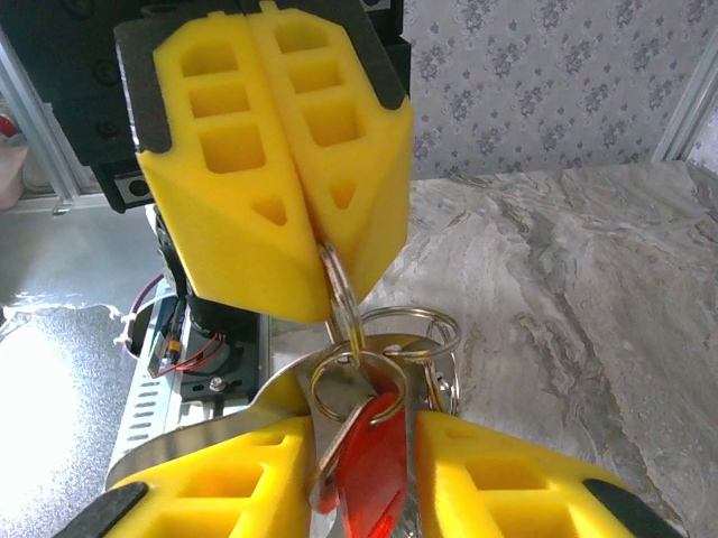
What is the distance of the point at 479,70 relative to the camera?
2.154ft

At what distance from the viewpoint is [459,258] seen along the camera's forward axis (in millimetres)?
553

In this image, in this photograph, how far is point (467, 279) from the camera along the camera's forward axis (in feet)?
1.72

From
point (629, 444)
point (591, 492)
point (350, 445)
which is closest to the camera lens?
point (591, 492)

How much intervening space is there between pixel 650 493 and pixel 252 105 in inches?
16.17

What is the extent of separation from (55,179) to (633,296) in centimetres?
79.9

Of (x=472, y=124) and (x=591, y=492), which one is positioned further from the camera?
(x=472, y=124)

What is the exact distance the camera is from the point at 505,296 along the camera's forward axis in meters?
0.50

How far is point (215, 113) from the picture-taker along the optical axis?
3.30 inches

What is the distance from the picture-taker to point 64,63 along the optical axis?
0.338ft

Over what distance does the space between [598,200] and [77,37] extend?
2.294 feet

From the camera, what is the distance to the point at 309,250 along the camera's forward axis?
0.07 m

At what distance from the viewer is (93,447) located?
36.9 centimetres

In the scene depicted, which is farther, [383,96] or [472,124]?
[472,124]

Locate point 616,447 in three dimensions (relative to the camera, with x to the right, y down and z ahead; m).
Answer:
(0.216, 0.151, 0.366)

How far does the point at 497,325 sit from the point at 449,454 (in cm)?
41.9

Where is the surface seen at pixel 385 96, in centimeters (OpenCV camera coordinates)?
(0.5, -3.3, 8.4)

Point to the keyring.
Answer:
(340, 294)

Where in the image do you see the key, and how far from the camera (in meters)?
(365, 471), 0.090 meters
